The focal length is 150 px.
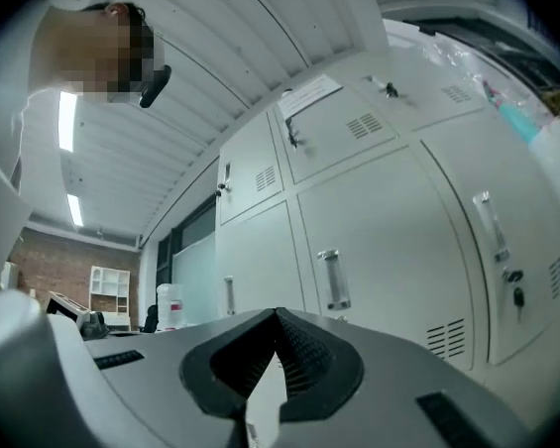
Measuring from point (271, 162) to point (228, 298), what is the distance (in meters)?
0.417

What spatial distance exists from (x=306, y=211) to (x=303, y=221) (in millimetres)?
22

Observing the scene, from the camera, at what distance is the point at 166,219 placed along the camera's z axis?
2401mm

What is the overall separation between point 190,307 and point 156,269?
6.041ft

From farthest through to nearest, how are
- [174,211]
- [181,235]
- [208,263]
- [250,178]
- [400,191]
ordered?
[181,235], [174,211], [208,263], [250,178], [400,191]

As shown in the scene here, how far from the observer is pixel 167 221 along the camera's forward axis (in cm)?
246.6

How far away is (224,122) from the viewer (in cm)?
145.3

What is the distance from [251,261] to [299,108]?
0.499m

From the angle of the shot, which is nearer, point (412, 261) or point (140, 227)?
point (412, 261)

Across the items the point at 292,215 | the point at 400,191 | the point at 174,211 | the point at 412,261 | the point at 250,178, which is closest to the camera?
the point at 412,261

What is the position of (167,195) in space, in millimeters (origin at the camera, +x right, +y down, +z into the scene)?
(-1964, -522, 2224)

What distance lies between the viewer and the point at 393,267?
0.203 m

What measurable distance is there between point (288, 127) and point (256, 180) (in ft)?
0.663

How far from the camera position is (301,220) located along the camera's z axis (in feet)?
1.056

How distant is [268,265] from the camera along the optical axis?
0.338 metres

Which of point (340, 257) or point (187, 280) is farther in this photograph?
point (187, 280)

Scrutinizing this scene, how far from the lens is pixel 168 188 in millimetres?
2111

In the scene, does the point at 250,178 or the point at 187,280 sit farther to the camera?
the point at 187,280

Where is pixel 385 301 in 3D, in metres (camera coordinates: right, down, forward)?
(0.170, 0.122, 0.194)

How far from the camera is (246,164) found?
50.2 centimetres

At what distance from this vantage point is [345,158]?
0.990 feet

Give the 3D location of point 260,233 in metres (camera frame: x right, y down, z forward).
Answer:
(-0.051, 0.024, 0.378)

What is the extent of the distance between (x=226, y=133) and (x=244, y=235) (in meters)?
1.639
